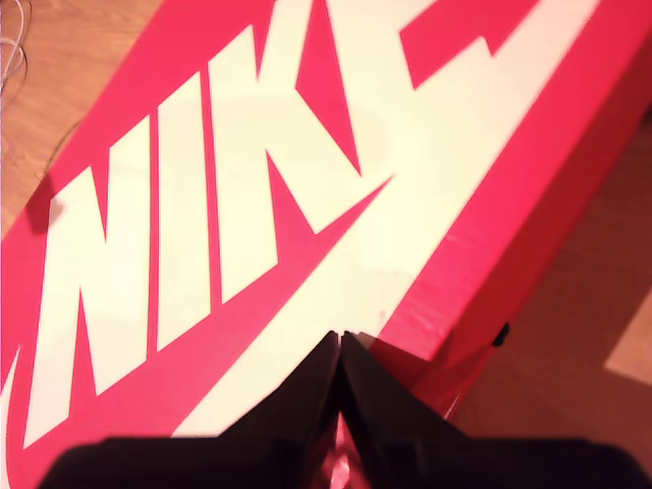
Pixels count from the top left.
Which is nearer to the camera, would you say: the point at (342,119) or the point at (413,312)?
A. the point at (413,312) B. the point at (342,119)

A.

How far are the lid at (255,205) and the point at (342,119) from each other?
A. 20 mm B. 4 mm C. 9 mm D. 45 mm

D.

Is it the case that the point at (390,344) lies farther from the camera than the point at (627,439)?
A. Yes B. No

B.

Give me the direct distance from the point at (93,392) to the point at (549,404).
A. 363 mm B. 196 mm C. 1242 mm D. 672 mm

B.

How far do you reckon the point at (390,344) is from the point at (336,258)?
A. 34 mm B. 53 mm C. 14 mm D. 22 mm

A.

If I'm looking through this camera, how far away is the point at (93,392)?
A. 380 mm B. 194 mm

B.

